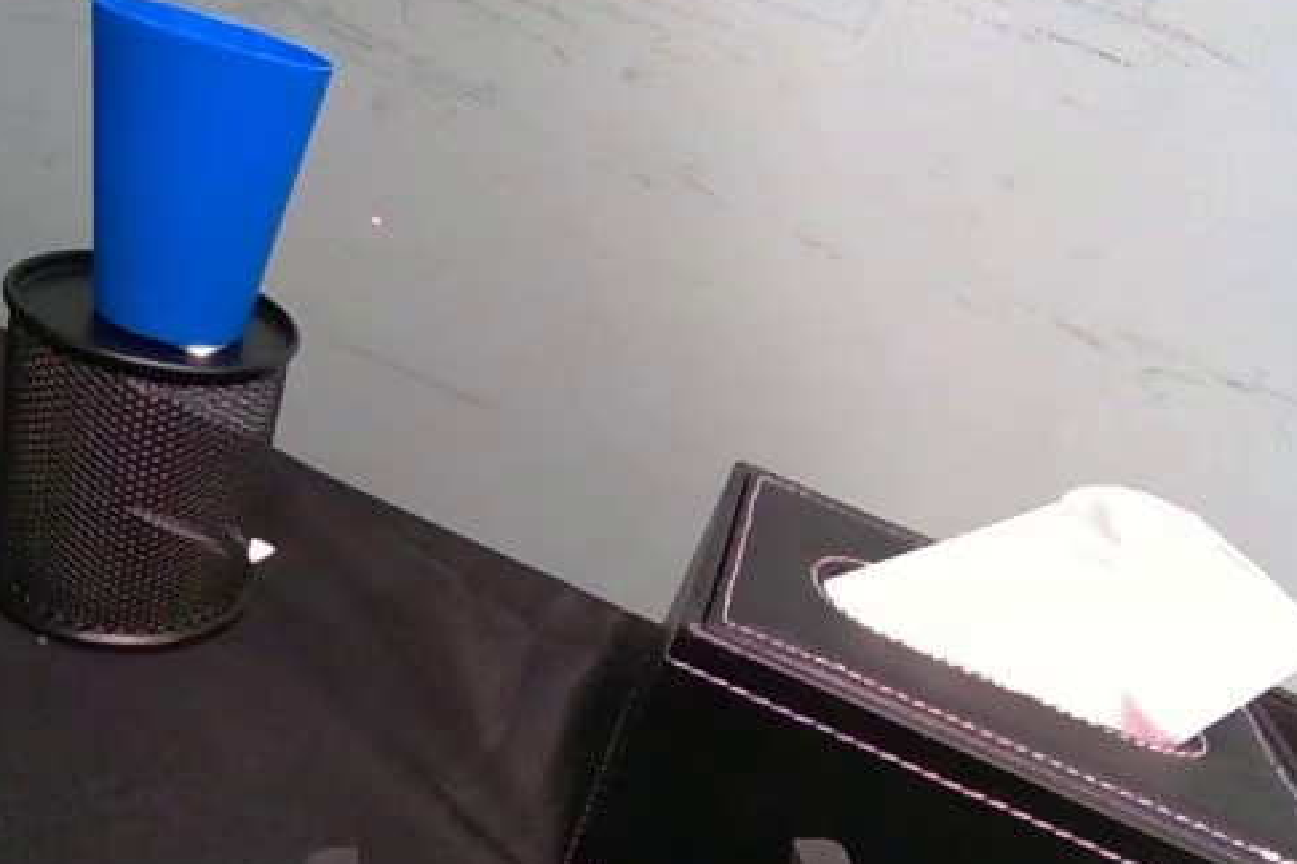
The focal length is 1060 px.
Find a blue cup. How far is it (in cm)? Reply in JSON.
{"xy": [207, 97], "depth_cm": 25.9}
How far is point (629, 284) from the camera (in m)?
0.661
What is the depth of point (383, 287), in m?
0.720
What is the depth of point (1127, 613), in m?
0.282
